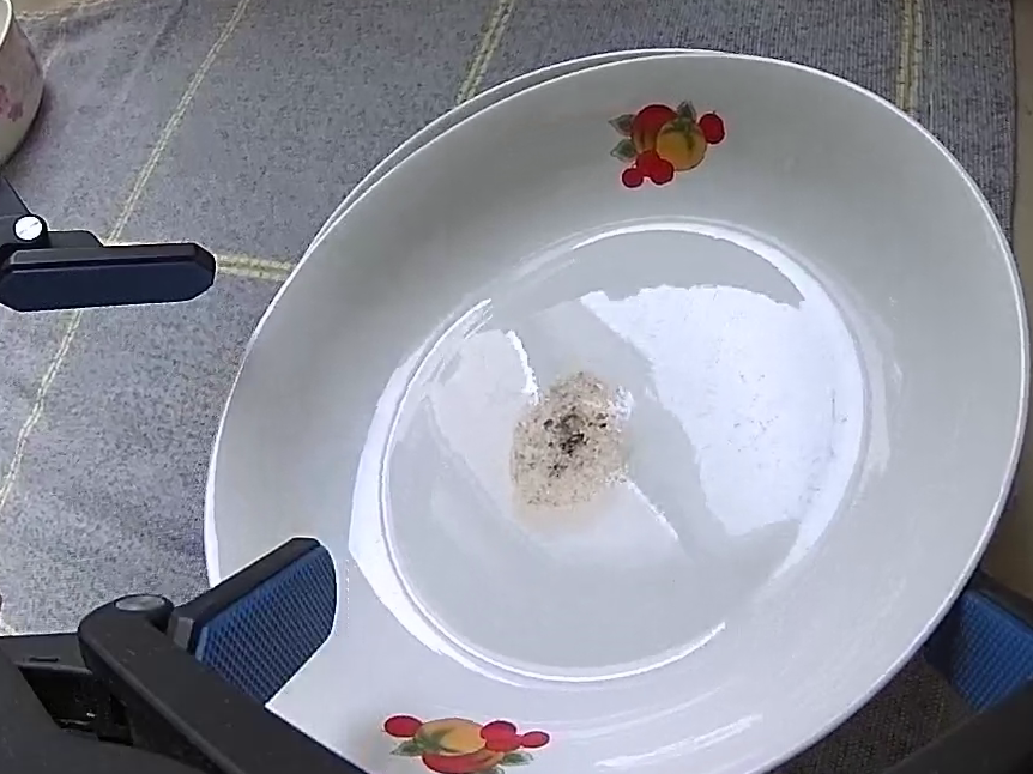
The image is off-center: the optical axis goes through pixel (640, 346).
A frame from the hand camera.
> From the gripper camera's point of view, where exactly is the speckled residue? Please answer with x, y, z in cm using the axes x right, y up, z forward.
(-1.2, -2.1, 19.4)
